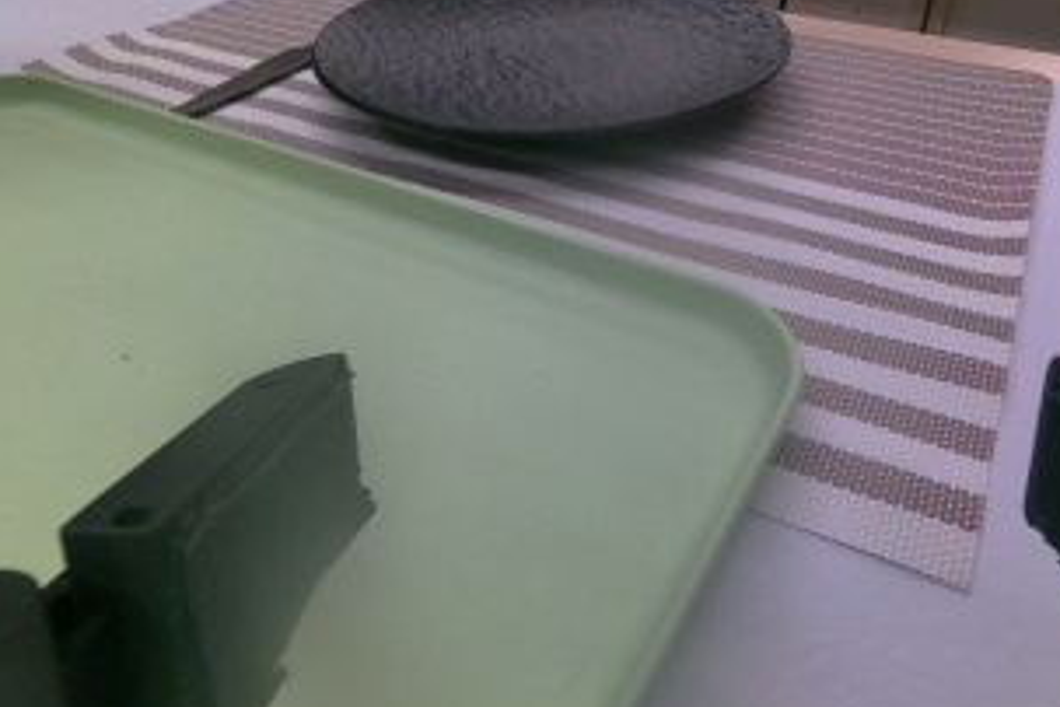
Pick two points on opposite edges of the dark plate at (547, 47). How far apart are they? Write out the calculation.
True size ≈ 20.0 cm
Edges: (316, 50), (788, 50)
Apparent size = 788 - 316 = 472 px
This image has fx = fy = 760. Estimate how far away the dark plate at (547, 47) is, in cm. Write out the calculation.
Depth = focal length · true size / apparent size = 760 · 20.0 / 472 = 32.2 cm
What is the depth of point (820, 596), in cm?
15.2
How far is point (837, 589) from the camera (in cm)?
15.4
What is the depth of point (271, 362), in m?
0.201
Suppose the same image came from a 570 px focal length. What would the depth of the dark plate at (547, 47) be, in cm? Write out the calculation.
Depth = focal length · true size / apparent size = 570 · 20.0 / 472 = 24.2 cm
